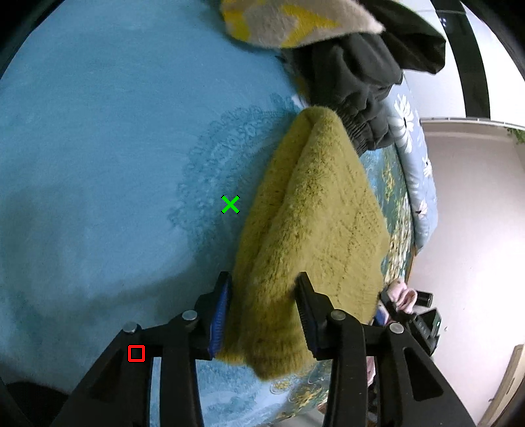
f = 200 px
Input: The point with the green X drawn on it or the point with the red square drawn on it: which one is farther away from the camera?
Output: the point with the green X drawn on it
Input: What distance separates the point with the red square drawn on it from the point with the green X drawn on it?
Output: ~13.2 cm
